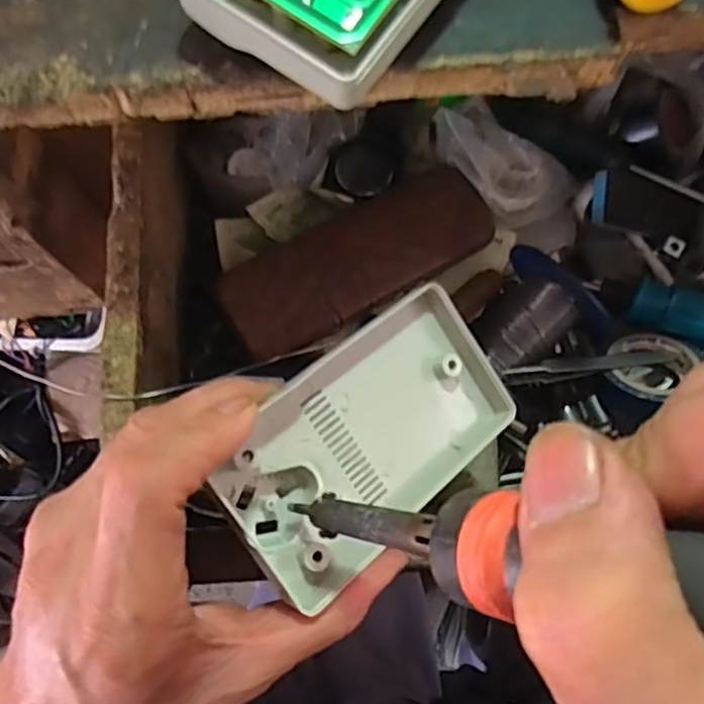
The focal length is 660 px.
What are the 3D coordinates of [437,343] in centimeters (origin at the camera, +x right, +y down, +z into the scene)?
(3.4, -0.3, 26.7)

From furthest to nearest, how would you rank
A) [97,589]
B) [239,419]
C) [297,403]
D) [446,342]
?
[446,342] > [297,403] > [239,419] > [97,589]

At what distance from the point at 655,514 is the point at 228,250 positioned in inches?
11.34

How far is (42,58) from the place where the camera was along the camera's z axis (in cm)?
20.5

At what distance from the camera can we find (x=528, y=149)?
353mm

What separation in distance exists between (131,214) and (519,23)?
0.558 feet

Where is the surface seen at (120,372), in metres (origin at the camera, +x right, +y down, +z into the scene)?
(-0.093, 0.008, 0.269)

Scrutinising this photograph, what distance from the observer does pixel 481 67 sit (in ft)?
0.683

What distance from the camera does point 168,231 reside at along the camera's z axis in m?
0.328

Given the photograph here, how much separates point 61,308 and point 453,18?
10.69 inches

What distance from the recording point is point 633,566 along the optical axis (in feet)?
0.311

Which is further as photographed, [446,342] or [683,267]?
[683,267]

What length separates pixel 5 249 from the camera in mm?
306

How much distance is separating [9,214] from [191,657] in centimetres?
19.5

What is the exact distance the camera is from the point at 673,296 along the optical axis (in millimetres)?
344

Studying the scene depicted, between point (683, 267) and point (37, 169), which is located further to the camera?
point (683, 267)

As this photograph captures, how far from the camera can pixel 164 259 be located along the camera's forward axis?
31.8cm

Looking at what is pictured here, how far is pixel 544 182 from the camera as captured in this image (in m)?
0.357

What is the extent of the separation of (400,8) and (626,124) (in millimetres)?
245

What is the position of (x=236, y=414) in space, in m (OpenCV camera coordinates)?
(-0.035, 0.019, 0.204)

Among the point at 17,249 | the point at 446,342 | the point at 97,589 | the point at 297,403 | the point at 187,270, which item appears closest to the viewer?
the point at 97,589

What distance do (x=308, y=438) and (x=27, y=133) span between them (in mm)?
194
